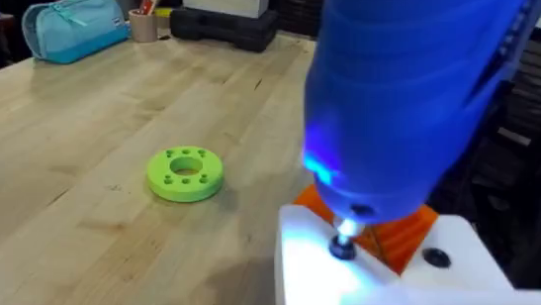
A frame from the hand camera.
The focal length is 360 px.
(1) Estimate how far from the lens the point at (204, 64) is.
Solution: 74.5 centimetres
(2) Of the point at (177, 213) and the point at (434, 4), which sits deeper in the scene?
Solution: the point at (177, 213)
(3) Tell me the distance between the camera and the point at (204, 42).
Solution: 86.4 centimetres
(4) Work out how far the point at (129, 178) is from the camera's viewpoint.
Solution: 42.3 centimetres
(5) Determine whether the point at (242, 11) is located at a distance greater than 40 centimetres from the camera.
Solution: yep
